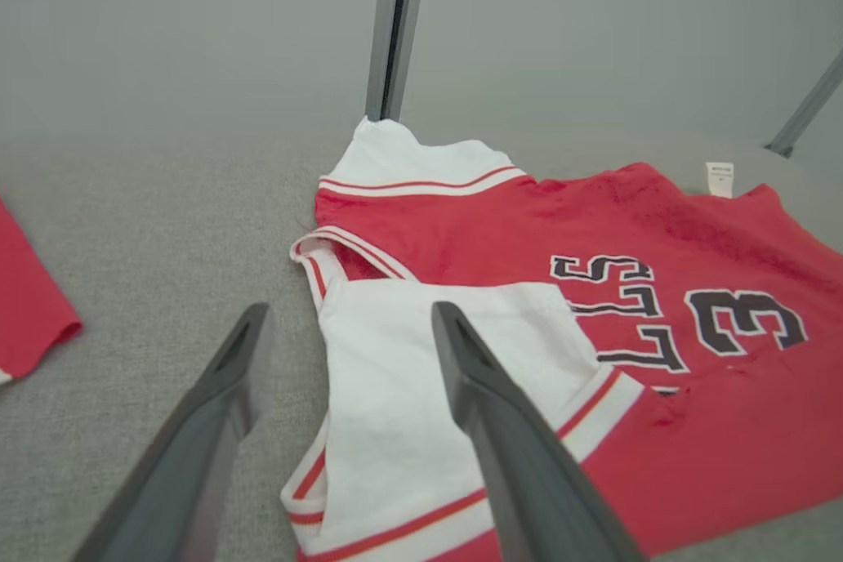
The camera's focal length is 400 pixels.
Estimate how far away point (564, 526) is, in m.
0.056
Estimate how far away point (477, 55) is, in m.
0.678
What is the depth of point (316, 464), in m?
0.149
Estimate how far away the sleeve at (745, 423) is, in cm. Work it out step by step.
Physical size: about 6.6 cm
Endpoints: (727, 370), (777, 515)
Size in the image = sqrt((777 - 727)^2 + (515 - 370)^2) = 153 px
Distance = focal length * physical size / size in the image = 400 * 6.6 / 153 = 17.3 cm
